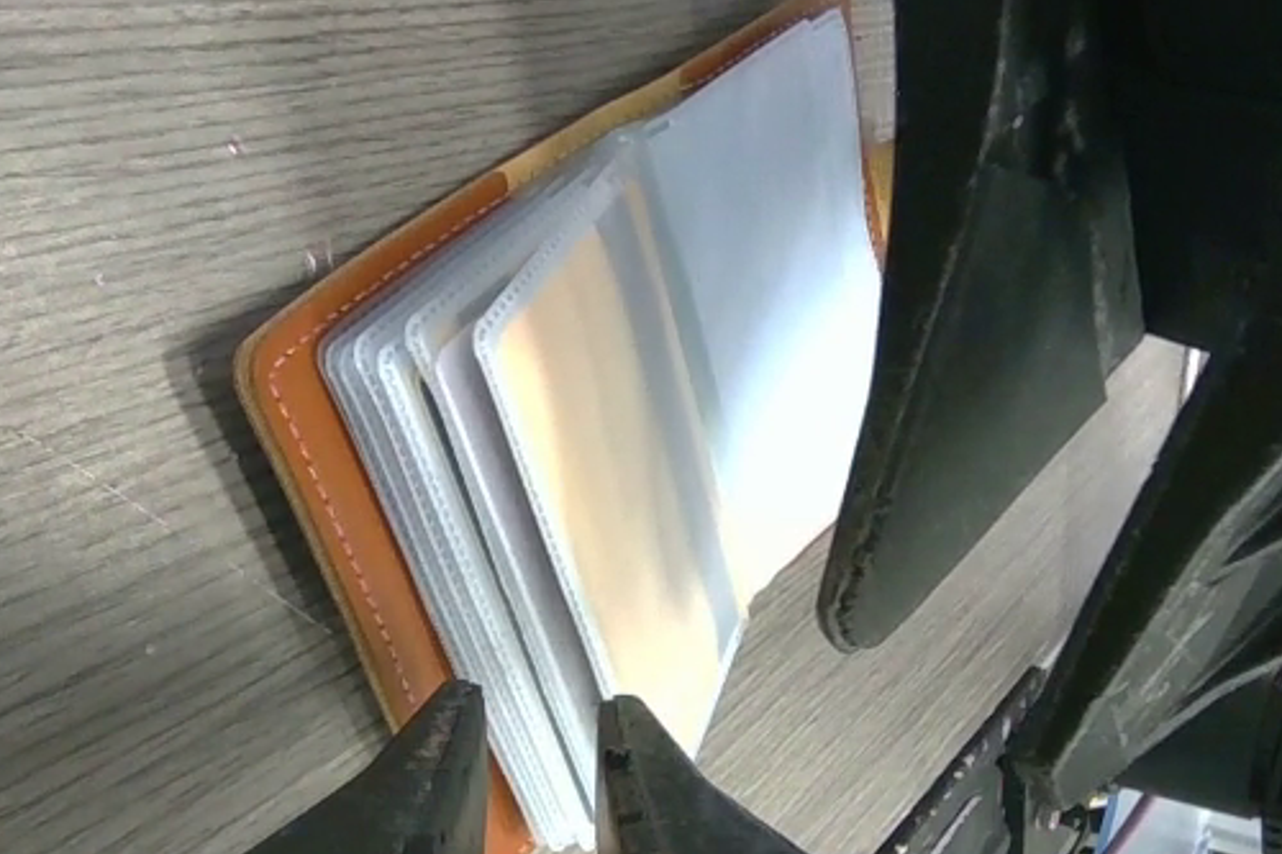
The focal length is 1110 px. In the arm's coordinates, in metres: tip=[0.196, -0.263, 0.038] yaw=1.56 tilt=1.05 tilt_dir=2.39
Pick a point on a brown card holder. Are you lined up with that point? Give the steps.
Brown card holder: at (301, 429)
Where the gripper would land, going straight down: (399, 675)
Gap right in the image ≈ -0.024 m
Gap up in the image ≈ 0.038 m
Image right, in the arm's axes = (cos(yaw), sin(yaw)) = (cos(1.56), sin(1.56)) = (0.011, 1.000)
Image up, in the arm's axes = (-sin(yaw), cos(yaw)) = (-1.000, 0.011)
Move = gap right × image right + gap up × image up = -0.024 × (0.011, 1.000) + 0.038 × (-1.000, 0.011) = (-0.038, -0.024) m
Target = tip + move = (0.196, -0.263) + (-0.038, -0.024) = (0.158, -0.287) m
Length of the move = √((-0.038)² + (-0.024)²) = 0.045 m
Lined up (within 0.02 m)? 0.045 ≥ 0.02, so no
